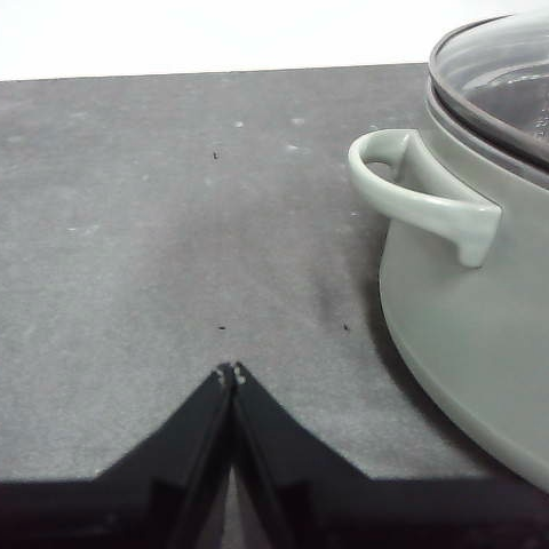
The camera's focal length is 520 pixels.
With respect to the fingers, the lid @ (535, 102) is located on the right.
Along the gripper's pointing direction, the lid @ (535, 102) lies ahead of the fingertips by 0.190 m.
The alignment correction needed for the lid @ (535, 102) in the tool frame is 0.169 m right and 0.060 m up.
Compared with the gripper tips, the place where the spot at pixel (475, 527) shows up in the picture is lower.
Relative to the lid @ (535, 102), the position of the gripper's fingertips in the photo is lower.
